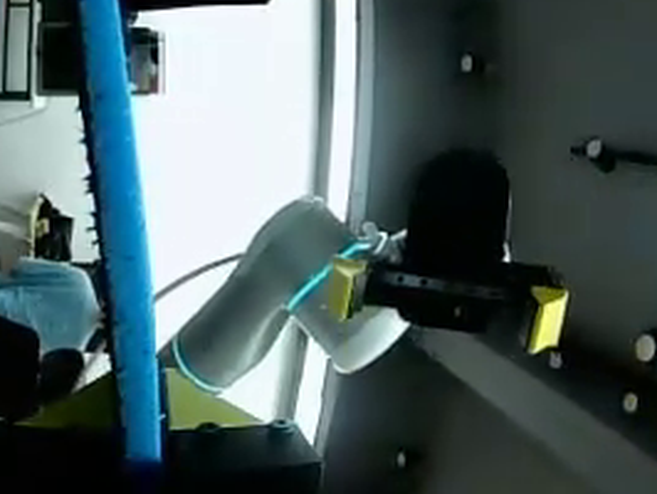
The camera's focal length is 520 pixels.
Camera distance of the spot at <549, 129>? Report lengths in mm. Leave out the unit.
2673
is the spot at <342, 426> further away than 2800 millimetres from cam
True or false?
true
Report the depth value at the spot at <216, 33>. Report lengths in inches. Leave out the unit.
115.3
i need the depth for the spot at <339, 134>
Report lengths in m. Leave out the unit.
3.167
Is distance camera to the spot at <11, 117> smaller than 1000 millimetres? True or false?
false
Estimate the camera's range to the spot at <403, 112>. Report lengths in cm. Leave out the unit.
328.9
